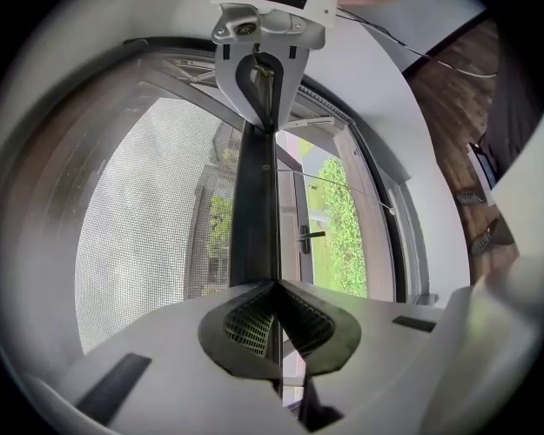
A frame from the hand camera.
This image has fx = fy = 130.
### need distance the dark bar seen at (x=254, y=204) to pixel (x=240, y=169)
(in millimeters) Number only.
41

